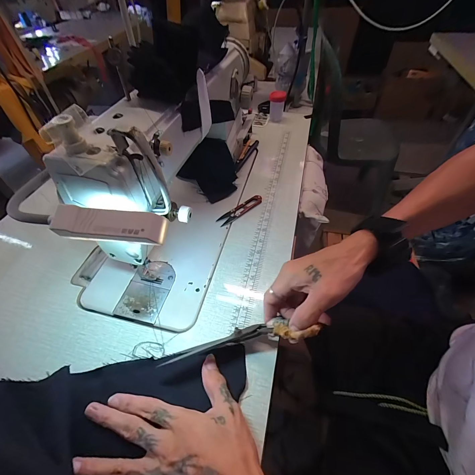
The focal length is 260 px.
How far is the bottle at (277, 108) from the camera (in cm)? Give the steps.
Opposite edges: (277, 90), (277, 122)
Physical size ≈ 8.6 cm
Size in pixels = 122 - 90 = 32 px
Distance from the camera = focal length * physical size / size in pixels = 260 * 8.6 / 32 = 69.9 cm
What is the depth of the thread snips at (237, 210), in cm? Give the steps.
Opposite edges: (220, 225), (262, 198)
Physical size ≈ 9.4 cm
Size in pixels = sqrt((262 - 220)^2 + (225 - 198)^2) = 50 px
Distance from the camera = focal length * physical size / size in pixels = 260 * 9.4 / 50 = 48.9 cm
